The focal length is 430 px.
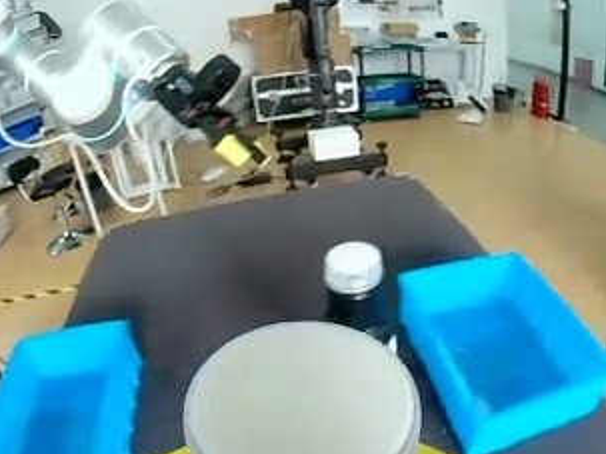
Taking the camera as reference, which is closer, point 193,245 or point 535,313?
point 535,313

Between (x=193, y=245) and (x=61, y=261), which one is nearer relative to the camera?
(x=193, y=245)

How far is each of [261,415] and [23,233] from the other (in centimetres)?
347.8

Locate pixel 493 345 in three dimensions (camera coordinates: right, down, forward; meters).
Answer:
(0.226, 0.136, 0.454)

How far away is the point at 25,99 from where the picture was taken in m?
3.536

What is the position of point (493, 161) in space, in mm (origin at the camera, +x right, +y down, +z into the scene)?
(1411, -533, 2940)

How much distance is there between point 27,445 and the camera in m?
0.373

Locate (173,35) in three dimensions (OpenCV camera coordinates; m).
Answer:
(-1.321, -1.991, 3.870)

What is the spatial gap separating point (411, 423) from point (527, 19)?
522.6cm

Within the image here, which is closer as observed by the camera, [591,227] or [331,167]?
[591,227]

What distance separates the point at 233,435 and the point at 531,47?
5.162 metres

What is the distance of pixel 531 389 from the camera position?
386mm

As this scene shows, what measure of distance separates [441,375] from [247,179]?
2.735 metres

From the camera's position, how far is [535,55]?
3975 millimetres

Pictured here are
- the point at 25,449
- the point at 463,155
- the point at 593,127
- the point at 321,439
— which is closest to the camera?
the point at 321,439

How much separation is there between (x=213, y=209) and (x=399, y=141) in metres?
2.842

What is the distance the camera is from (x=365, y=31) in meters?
4.221

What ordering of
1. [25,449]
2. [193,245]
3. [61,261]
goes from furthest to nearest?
[61,261] > [193,245] > [25,449]

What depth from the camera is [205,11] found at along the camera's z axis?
3.829m

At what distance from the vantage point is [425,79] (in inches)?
166.85

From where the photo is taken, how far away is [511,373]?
41.2 centimetres

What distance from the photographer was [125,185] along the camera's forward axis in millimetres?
3033

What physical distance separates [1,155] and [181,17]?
2357 millimetres
